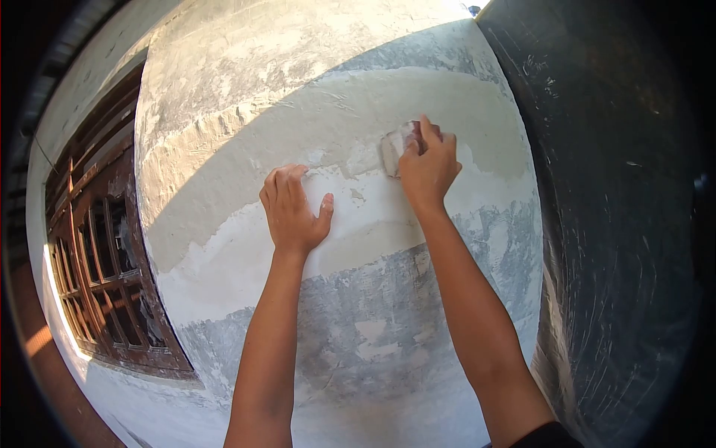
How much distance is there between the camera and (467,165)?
38.9 cm

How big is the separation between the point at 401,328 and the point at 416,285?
90mm

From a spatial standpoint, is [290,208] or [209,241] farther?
[209,241]

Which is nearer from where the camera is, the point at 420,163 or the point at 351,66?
the point at 420,163

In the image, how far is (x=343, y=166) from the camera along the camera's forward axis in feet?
1.205

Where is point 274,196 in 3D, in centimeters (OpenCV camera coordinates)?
(-12.2, -4.9, 31.7)

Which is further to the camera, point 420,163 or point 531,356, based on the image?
point 531,356

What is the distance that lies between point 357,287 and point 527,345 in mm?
520

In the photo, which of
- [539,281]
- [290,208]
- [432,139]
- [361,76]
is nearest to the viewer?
[432,139]

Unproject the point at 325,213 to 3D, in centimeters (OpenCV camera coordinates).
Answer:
(-4.5, -2.3, 32.1)

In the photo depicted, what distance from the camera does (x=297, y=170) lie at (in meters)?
0.299

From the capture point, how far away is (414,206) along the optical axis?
0.929ft

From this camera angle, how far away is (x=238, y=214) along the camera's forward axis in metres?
0.358

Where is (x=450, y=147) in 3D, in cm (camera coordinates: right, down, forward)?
(13.1, -11.5, 28.8)

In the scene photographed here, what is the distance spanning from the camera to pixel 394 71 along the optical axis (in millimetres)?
355

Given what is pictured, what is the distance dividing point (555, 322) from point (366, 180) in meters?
0.781

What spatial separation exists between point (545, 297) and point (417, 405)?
0.553 metres

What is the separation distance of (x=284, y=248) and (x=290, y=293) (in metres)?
0.071

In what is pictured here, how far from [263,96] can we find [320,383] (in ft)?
1.880

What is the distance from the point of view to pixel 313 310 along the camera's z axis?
0.384 metres

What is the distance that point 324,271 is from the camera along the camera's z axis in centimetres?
38.1

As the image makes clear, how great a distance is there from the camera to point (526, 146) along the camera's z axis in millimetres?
394

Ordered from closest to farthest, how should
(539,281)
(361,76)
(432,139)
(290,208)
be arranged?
(432,139), (290,208), (361,76), (539,281)
